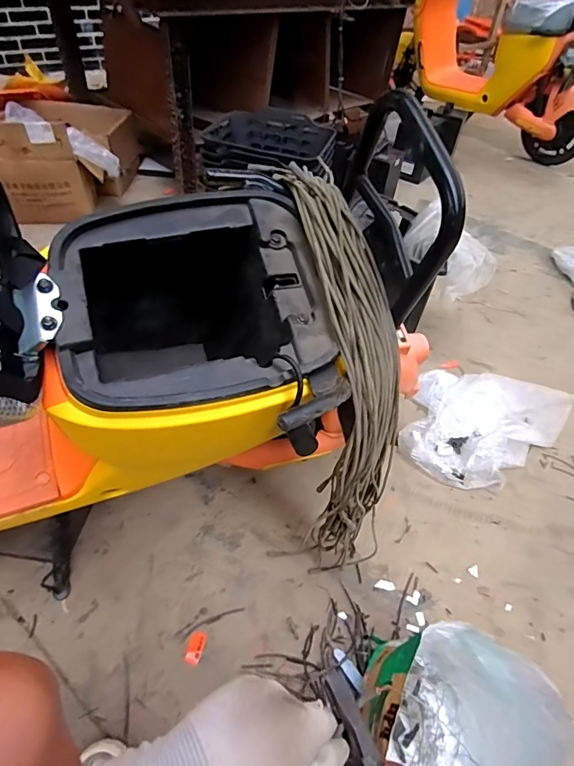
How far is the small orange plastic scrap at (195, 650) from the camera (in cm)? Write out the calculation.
Edge pixels: (201, 630), (189, 664)
Physical size ≈ 6.1 cm
Size in pixels = √((201 − 189)² + (664 − 630)²) = 36 px
Focal length ≈ 440 px
Distance from the camera = focal length × physical size / size in pixels = 440 × 6.1 / 36 = 74.6 cm
